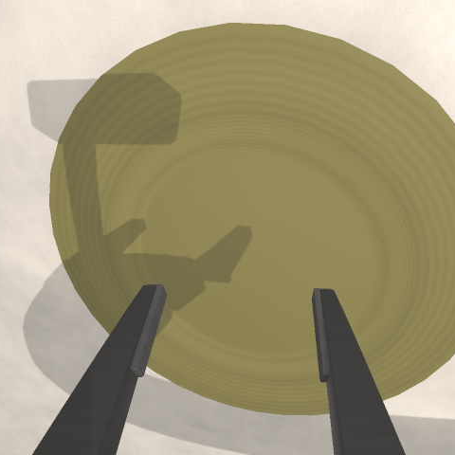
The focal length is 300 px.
How far must the fingertips go to be at the plate seen at [274, 211] (centimeters)? Number only. Answer: 7
side-to-side offset of point [296, 85] from fingertips
(in centimeters) Answer: 2 right
Estimate depth: point [296, 85]. (in centimeters) Number only. Answer: 13
Camera view: point [389, 271] left or right of the gripper? Answer: right
